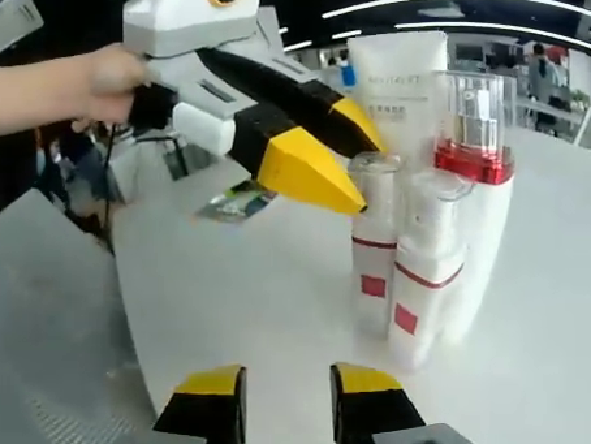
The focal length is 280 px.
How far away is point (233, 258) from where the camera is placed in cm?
29.6

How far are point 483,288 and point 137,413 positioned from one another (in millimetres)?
253

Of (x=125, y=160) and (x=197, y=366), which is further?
(x=125, y=160)

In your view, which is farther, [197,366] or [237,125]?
[197,366]

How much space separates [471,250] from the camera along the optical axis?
10.9 cm

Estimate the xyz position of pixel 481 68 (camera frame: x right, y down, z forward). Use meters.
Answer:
(3.210, -2.762, 3.442)

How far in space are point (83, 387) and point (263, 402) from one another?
0.555 ft

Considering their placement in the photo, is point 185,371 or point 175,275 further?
point 175,275

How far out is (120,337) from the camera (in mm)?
215

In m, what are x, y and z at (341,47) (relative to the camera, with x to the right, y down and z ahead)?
(0.887, -3.348, 4.457)

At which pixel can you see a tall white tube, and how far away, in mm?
(397, 90), 132 mm

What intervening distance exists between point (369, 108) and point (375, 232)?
0.076m

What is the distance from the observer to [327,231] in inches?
12.24

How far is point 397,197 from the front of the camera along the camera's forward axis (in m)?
0.117

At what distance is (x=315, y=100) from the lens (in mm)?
143

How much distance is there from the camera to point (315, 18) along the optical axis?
13.985 ft

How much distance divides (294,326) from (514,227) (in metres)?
0.279

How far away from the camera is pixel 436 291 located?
10.6 centimetres
